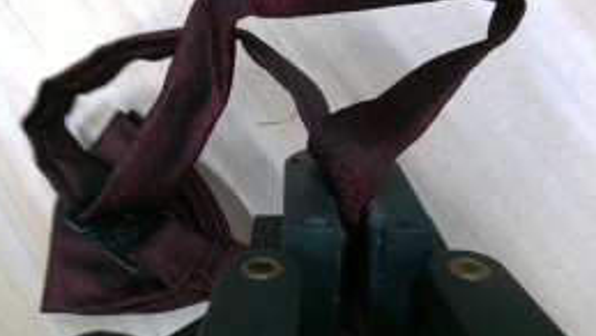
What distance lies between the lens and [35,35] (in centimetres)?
14.9

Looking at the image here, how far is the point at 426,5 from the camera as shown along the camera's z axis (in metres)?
0.145

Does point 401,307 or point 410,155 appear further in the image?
point 410,155

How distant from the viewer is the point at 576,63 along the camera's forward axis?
14.2 cm

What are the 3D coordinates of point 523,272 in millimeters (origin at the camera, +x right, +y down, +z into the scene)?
(63, 29, 141)

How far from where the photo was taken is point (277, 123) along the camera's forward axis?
0.145 metres

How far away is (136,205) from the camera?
0.417 feet

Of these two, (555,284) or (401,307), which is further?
(555,284)

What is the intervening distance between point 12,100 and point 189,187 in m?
0.062

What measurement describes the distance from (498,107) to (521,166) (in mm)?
18

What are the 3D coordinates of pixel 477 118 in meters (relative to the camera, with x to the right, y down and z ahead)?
(0.051, -0.014, 0.143)

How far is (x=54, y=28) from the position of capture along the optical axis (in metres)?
0.149

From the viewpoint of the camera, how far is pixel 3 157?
0.484 ft

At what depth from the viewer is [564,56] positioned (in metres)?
0.143

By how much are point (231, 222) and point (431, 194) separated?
0.187 ft

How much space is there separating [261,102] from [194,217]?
0.038m

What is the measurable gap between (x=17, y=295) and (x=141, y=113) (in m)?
0.064

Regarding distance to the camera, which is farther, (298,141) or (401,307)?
(298,141)

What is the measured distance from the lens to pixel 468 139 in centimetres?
14.3

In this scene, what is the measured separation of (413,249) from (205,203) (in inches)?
3.04

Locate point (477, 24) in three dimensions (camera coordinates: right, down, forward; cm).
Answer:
(5.2, -4.2, 14.4)
